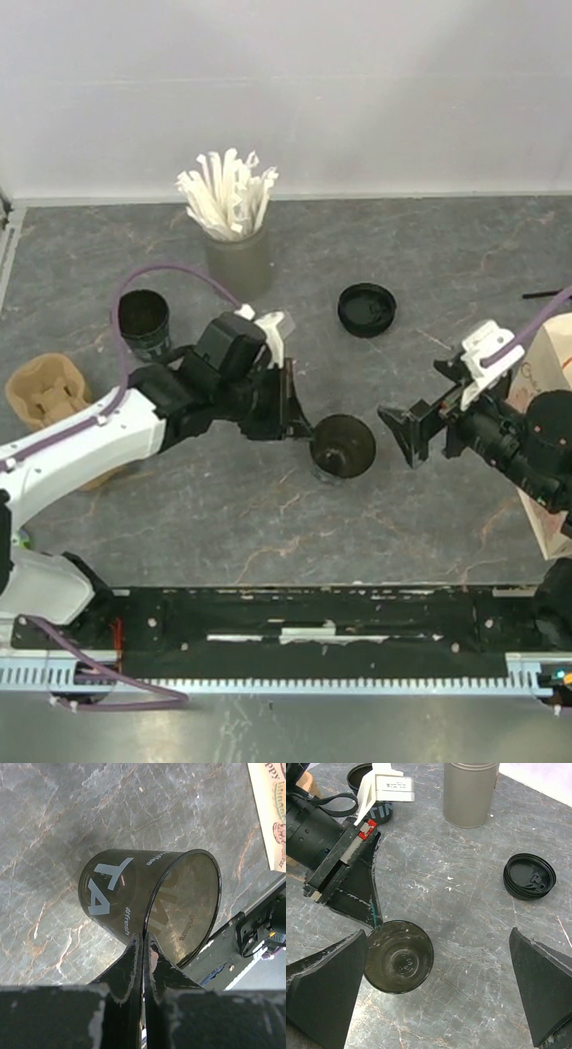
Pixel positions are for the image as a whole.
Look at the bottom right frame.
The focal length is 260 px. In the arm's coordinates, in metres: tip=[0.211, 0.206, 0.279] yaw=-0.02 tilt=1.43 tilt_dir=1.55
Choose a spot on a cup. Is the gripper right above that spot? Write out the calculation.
Cup: at (399, 957)
Going straight down, the gripper lands at: (437, 1011)
Offset right in the picture: about -0.048 m
Offset up in the picture: about 0.046 m
Picture right, in the arm's axes = (cos(yaw), sin(yaw)) = (cos(-0.02), sin(-0.02)) = (1.000, -0.020)
Picture up, in the arm's axes = (-sin(yaw), cos(yaw)) = (0.020, 1.000)
Move = offset right * picture right + offset up * picture up = -0.048 * (1.000, -0.020) + 0.046 * (0.020, 1.000) = (-0.047, 0.047) m
Goal = tip + move = (0.211, 0.206) + (-0.047, 0.047) = (0.164, 0.253) m
Length of the move = sqrt((-0.047)^2 + 0.047^2) = 0.066 m
Lined up (within 0.02 m)? 0.066 >= 0.02, so no
